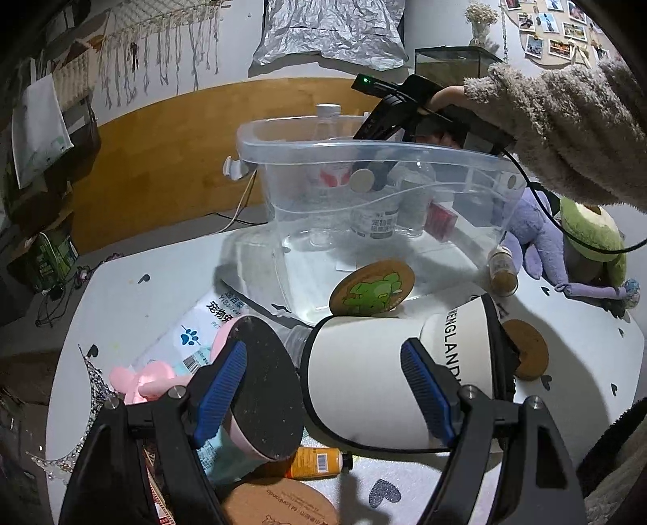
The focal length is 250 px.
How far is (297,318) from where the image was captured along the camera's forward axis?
285 mm

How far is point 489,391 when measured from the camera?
0.394ft

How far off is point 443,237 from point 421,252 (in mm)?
32

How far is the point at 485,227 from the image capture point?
26.7 cm

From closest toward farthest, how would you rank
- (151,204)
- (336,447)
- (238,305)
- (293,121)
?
(336,447) < (238,305) < (293,121) < (151,204)

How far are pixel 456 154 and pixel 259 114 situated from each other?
89.6cm

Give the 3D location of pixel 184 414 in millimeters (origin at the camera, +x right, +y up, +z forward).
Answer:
(-45, -45, 63)

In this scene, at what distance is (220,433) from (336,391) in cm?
9.7

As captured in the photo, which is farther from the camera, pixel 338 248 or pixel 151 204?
pixel 151 204

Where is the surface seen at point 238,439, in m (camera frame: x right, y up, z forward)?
(-0.040, -0.079, 0.097)

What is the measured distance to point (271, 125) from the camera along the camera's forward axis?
317mm

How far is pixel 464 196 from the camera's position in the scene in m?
0.21

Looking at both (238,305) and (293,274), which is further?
(238,305)

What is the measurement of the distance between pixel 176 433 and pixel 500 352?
177 mm

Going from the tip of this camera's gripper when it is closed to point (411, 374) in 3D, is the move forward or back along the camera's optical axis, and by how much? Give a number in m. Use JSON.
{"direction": "back", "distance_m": 0.035}

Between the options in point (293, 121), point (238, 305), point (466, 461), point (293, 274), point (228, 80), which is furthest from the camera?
point (228, 80)

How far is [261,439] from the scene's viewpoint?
0.351 feet

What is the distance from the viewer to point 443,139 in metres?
0.22

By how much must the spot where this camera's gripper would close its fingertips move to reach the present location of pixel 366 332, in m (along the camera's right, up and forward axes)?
(0.040, -0.014, 0.081)

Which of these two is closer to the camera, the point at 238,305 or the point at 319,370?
the point at 319,370

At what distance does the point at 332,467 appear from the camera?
15.5cm

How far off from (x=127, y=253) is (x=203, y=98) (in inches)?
26.64

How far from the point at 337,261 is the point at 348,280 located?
22 millimetres

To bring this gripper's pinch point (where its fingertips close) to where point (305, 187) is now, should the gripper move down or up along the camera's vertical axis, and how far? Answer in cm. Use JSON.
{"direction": "up", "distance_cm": 9.9}

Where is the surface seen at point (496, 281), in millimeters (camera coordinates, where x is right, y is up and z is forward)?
(270, -7, 314)

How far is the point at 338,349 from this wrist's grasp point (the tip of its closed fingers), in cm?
7.5

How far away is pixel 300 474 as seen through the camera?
0.501ft
